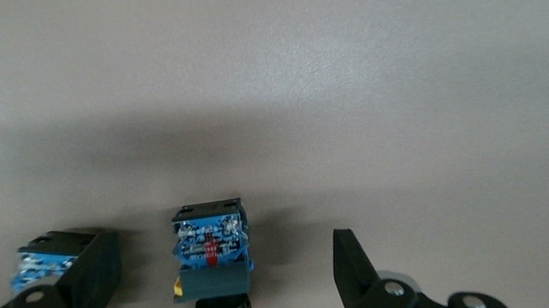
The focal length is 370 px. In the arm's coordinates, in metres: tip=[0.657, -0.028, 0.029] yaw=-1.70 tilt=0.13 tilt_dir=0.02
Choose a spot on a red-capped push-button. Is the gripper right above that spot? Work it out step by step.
Red-capped push-button: pixel (212, 258)
Going straight down, the gripper lands at: (228, 228)
Gap right in the picture ≈ -0.007 m
Gap up in the picture ≈ -0.015 m
Picture right, in the arm's axes = (cos(yaw), sin(yaw)) = (cos(-1.70), sin(-1.70)) = (-0.129, -0.992)
Picture up, in the arm's axes = (-sin(yaw), cos(yaw)) = (0.992, -0.129)
Move = gap right × picture right + gap up × picture up = -0.007 × (-0.129, -0.992) + (-0.015) × (0.992, -0.129) = (-0.014, 0.009) m
Goal = tip + move = (0.657, -0.028) + (-0.014, 0.009) = (0.643, -0.019) m
Distance to move = √((-0.014)² + 0.009²) = 0.017 m
Lined up (within 0.02 m)? 0.017 < 0.02, so yes
